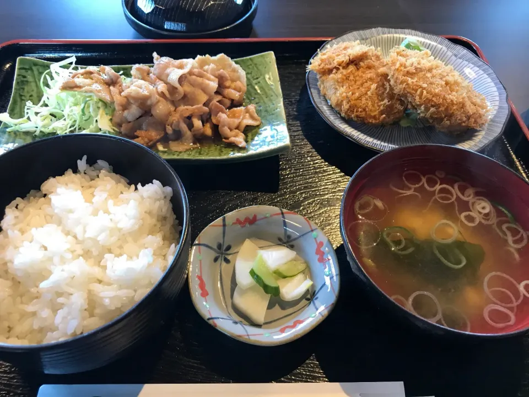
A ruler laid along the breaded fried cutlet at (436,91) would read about 9.8 cm.
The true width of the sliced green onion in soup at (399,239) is 1.7 cm.
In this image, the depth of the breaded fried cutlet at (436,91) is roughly 40.7 cm.
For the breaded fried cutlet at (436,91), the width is 4.9 cm.
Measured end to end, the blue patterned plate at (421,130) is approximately 17.2 cm.
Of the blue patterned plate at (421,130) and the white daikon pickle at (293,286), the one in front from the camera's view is the white daikon pickle.
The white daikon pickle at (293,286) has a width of 1.5 cm.
